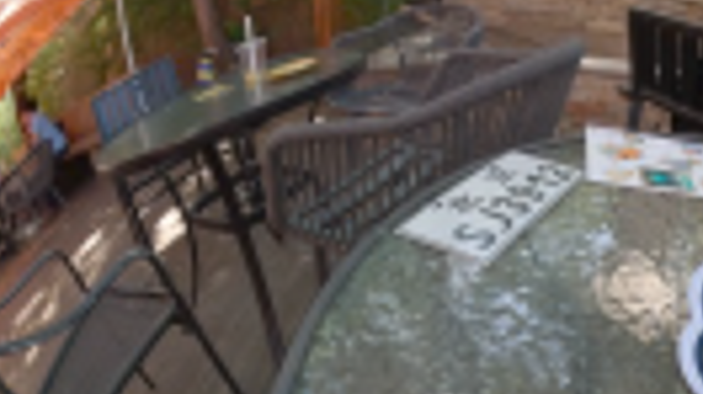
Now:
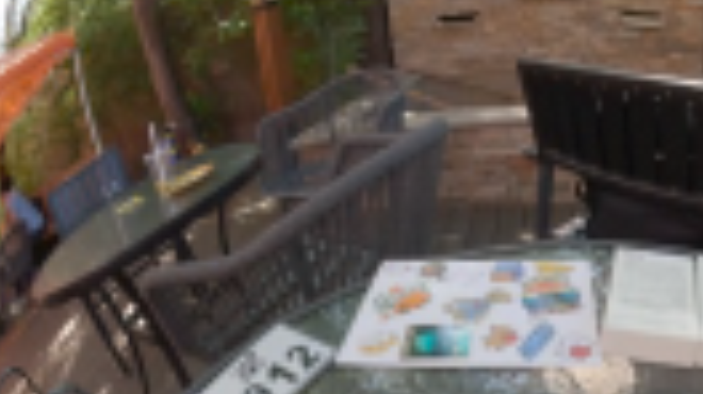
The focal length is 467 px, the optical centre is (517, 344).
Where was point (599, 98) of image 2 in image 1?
[701, 49]
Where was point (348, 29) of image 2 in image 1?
out of view
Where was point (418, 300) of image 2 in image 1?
[634, 154]
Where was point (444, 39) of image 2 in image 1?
out of view
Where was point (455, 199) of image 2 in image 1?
hidden
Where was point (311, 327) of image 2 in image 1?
[542, 158]
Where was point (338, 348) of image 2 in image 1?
[580, 172]
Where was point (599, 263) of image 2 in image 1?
out of view
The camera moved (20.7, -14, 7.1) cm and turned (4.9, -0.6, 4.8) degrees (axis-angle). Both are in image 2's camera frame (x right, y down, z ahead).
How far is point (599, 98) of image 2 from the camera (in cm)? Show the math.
In image 1: (701, 49)
Lens distortion: too large to triangulate
Depth by eye ≈ 77.0 cm
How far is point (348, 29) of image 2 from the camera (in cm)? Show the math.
In image 1: out of view, so can't triangulate
Depth by eye ≈ 268.3 cm
